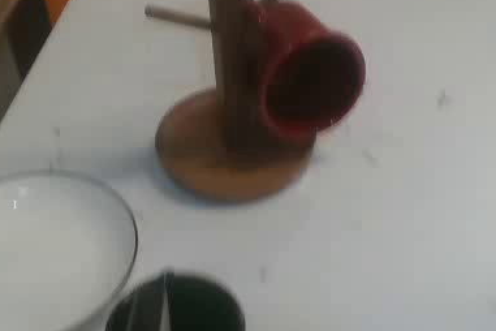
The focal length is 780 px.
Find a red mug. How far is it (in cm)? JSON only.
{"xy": [313, 73], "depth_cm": 73.2}
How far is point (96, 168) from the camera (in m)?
0.74
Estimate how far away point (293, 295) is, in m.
0.62
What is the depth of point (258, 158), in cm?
71.9
